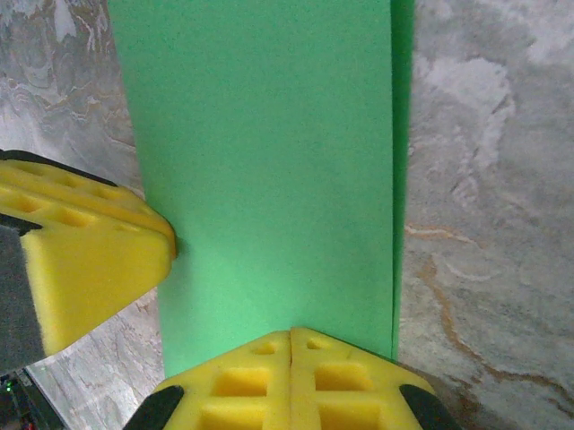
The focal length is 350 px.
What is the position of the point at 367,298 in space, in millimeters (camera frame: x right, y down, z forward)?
(17, 18, 77)

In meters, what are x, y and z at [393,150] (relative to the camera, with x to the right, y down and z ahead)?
(0.020, -0.012, 0.067)

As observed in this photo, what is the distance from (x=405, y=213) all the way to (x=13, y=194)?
0.342ft

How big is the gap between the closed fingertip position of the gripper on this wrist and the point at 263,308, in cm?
1.4

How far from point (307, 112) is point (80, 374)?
26.6cm

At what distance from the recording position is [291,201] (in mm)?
85

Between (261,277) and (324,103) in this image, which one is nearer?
(324,103)

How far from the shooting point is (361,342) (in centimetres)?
8.0

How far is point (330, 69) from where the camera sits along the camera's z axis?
71 millimetres

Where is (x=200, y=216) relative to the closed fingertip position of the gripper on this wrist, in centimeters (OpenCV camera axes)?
(-2.9, -3.5, 1.7)

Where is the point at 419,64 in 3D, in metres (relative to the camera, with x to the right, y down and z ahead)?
(0.023, -0.026, 0.060)

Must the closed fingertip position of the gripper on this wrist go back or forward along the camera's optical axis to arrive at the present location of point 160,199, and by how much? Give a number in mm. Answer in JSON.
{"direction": "forward", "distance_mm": 31}

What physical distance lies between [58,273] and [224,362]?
0.166ft

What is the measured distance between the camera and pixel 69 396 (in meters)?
0.282

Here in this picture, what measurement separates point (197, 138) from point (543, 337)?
9.4cm

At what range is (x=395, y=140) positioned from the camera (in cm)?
6.6

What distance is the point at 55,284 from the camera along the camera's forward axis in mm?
88

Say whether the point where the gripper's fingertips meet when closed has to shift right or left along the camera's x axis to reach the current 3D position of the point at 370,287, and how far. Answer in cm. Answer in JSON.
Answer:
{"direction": "right", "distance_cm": 1.7}

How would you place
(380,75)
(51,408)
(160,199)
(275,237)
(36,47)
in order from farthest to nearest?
(51,408) > (36,47) > (160,199) > (275,237) > (380,75)

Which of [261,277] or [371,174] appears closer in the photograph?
[371,174]

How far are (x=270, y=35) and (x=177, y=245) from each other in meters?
0.077

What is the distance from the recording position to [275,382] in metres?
0.065

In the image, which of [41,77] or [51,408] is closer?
[41,77]

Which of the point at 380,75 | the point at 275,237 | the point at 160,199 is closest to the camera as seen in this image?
the point at 380,75

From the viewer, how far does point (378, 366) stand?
7.0 cm

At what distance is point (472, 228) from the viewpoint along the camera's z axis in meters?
0.060

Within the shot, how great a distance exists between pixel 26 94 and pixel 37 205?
139mm
